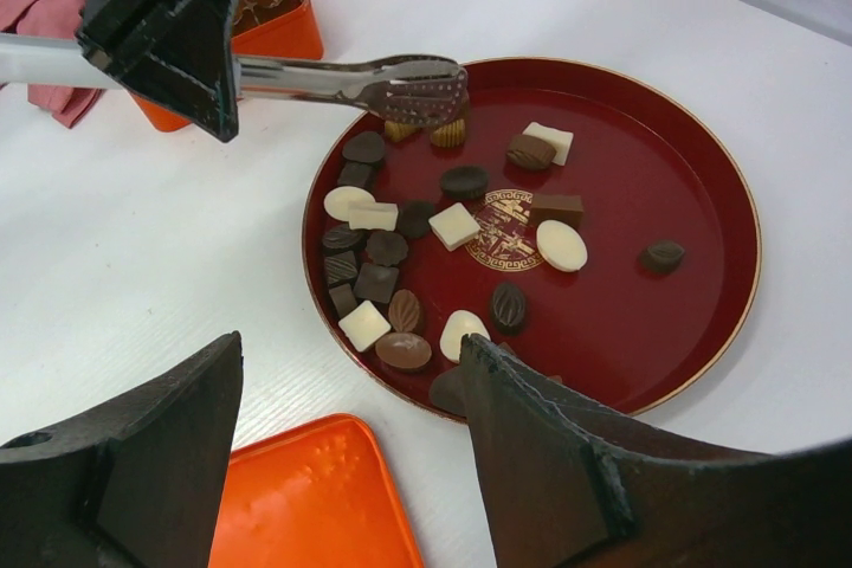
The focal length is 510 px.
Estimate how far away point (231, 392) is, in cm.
13.3
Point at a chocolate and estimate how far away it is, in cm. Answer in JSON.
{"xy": [387, 249], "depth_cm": 36.5}
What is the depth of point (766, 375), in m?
0.306
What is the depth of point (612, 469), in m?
0.061
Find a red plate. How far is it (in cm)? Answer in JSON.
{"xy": [627, 331], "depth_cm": 32.7}
